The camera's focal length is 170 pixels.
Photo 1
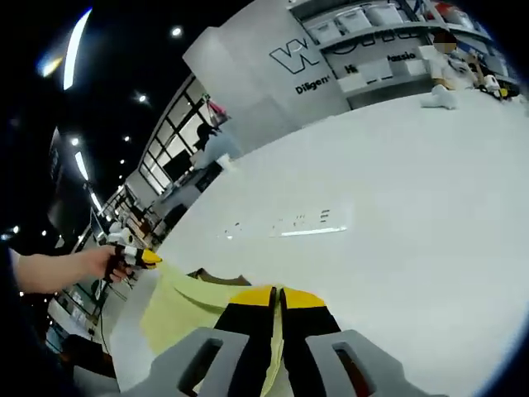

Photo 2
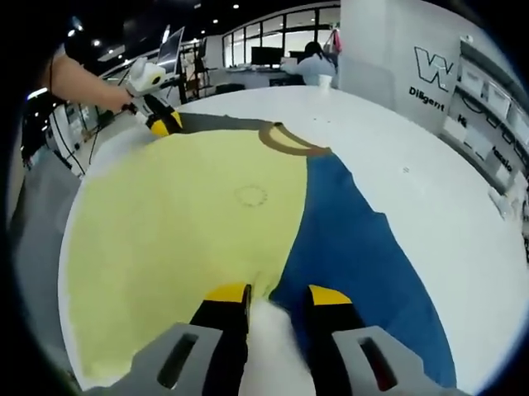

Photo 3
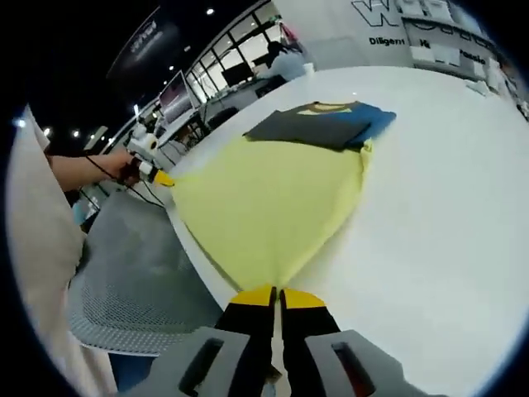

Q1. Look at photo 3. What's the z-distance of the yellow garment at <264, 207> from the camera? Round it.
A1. 0.23 m

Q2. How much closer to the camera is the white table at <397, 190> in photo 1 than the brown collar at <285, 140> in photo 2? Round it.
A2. 0.07 m

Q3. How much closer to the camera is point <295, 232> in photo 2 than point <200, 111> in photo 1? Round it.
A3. 3.01 m

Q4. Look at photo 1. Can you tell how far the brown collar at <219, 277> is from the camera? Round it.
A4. 0.27 m

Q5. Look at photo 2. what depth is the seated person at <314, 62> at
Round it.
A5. 1.40 m

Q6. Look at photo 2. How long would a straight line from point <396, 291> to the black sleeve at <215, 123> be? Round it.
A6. 0.41 m

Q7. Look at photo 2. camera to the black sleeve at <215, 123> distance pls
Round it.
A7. 0.33 m

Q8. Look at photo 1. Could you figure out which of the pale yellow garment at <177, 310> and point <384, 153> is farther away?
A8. point <384, 153>

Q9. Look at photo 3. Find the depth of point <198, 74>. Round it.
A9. 4.32 m

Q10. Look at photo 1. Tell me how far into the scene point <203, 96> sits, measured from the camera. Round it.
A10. 2.87 m

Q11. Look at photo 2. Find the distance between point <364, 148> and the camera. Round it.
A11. 0.28 m

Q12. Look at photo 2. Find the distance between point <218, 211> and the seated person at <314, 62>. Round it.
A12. 2.08 m

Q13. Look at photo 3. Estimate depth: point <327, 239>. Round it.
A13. 0.17 m

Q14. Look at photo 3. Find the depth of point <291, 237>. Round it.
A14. 0.18 m

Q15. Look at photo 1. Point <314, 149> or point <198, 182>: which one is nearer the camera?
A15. point <314, 149>

